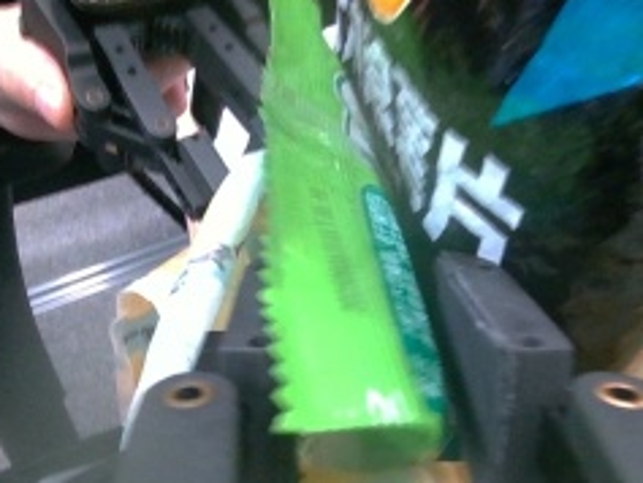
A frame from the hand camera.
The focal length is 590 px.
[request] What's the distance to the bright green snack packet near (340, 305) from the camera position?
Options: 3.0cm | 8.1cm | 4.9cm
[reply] 8.1cm
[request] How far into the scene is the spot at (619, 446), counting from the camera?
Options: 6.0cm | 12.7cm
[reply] 6.0cm
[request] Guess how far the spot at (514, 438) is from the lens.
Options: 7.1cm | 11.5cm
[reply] 7.1cm
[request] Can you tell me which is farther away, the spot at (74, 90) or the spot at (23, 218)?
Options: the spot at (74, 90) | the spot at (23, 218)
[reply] the spot at (23, 218)
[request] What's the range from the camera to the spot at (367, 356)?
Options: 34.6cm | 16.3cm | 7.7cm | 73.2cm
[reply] 7.7cm
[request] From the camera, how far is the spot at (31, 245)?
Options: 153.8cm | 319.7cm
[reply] 153.8cm
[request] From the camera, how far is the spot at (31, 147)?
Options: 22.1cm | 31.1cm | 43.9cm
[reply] 31.1cm
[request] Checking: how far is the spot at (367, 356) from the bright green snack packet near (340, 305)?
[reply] 0.8cm
